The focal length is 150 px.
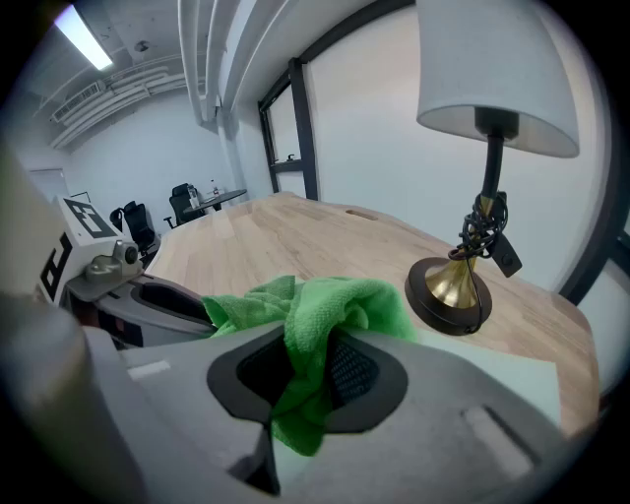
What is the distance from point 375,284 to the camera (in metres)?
0.10

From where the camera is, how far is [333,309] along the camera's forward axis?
82 mm

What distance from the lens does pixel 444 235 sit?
53.9cm

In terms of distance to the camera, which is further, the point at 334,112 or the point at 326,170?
the point at 326,170

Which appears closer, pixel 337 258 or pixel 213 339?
pixel 213 339

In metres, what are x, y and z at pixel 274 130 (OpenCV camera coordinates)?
(-0.447, -1.429, 1.463)

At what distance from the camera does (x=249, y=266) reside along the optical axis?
0.29m

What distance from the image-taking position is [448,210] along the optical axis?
19.23 inches

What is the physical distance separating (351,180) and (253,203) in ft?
2.08

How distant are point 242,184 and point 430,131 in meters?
2.53

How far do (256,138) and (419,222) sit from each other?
2.03 m

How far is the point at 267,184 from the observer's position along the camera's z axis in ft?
6.33

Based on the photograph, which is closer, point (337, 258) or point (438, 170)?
point (337, 258)

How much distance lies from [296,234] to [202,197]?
2844 millimetres

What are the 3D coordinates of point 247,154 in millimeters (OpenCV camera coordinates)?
(-828, -1244, 1639)

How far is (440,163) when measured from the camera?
0.44m

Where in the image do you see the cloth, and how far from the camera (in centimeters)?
(324, 305), 8.2 centimeters

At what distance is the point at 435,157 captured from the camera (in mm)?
446
